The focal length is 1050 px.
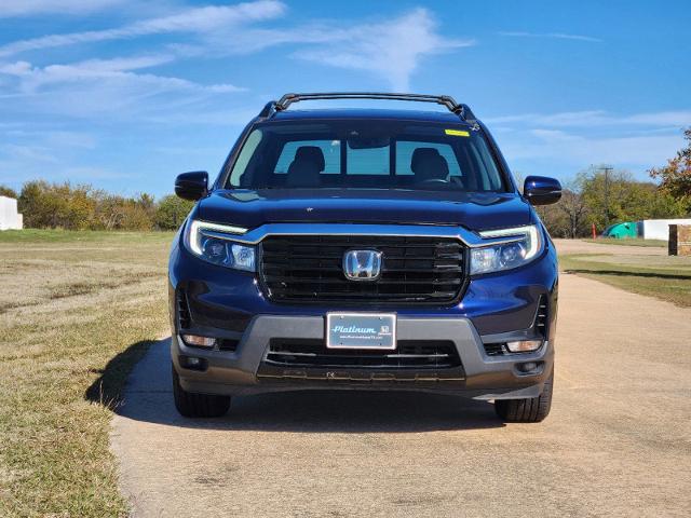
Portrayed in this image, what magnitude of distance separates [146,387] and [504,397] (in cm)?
287

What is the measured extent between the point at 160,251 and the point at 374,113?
3483cm

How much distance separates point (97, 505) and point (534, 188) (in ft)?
12.1

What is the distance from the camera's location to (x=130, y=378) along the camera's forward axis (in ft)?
26.0

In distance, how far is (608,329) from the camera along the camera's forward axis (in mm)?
12570

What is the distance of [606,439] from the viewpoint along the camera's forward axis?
5.85m

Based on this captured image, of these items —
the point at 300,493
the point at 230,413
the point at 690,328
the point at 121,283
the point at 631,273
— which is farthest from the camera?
the point at 631,273

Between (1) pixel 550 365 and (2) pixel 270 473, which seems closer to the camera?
(2) pixel 270 473

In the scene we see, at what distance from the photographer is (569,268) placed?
32719 millimetres

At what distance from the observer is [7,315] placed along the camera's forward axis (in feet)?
44.7

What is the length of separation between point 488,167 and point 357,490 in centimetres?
313

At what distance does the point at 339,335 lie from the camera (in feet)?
17.9

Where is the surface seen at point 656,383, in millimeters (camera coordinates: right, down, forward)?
(2399, 961, 8078)

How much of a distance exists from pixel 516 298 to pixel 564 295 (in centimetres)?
1364

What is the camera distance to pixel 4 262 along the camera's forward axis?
93.6ft

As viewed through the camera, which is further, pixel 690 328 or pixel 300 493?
pixel 690 328

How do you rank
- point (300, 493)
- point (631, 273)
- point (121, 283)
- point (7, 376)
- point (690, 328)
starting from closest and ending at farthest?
point (300, 493) < point (7, 376) < point (690, 328) < point (121, 283) < point (631, 273)

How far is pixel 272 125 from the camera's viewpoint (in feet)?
24.2

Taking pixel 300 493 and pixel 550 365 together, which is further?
pixel 550 365

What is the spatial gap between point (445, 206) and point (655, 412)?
2.15 metres

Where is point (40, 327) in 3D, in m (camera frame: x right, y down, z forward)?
(-3.45, 0.78, 11.88)

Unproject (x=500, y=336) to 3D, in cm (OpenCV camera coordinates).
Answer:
(82, 41, 558)

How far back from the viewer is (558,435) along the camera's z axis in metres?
5.96
